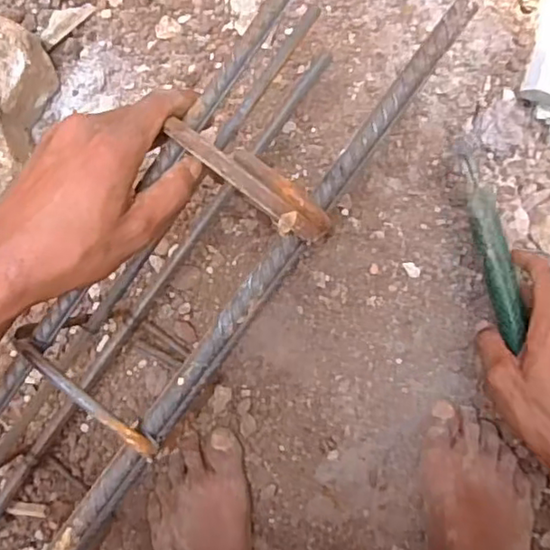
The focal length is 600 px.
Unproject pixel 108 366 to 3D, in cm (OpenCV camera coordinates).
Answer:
(-15.8, 8.5, 55.7)

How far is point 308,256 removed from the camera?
568mm

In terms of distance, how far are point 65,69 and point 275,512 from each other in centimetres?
47.3

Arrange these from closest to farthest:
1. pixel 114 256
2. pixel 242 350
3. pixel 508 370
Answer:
pixel 114 256
pixel 508 370
pixel 242 350

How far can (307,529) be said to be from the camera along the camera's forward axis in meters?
0.559

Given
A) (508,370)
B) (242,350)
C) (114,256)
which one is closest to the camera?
(114,256)

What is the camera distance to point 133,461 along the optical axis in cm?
32.9

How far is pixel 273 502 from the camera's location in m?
0.561

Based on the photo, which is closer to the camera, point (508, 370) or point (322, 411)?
point (508, 370)

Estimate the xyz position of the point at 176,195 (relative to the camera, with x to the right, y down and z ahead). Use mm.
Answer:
(-54, -43, 316)

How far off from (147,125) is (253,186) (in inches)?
2.50

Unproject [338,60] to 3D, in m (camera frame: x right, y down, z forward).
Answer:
(0.060, -0.209, 0.572)

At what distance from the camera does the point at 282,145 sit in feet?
1.838

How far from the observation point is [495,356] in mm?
500

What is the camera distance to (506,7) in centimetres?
58.4

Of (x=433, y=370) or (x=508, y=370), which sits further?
(x=433, y=370)

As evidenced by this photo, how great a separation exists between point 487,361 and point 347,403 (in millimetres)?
124

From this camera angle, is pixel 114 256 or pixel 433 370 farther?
pixel 433 370

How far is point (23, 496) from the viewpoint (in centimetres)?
56.8

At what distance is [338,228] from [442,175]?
11.1 centimetres

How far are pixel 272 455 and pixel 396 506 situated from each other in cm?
11.5

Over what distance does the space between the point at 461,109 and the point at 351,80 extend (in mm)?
107

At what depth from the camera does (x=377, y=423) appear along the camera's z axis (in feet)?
1.848
